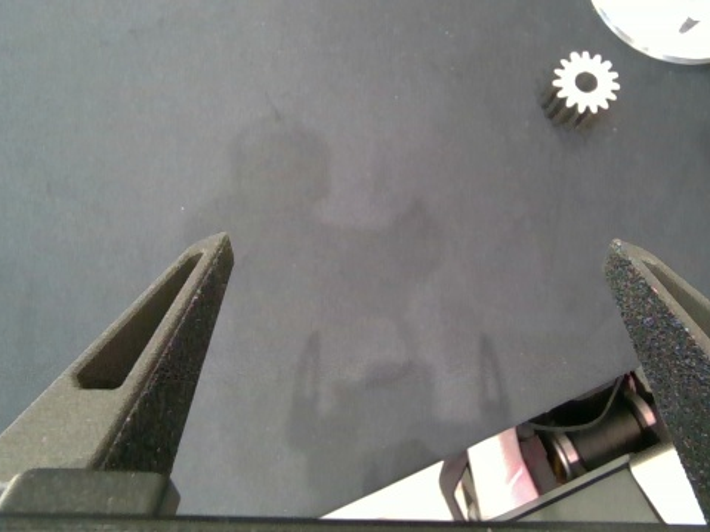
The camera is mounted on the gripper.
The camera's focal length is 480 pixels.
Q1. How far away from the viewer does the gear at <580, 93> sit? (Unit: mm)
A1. Roughly 304 mm.

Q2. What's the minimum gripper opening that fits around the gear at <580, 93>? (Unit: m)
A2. About 0.04 m across.

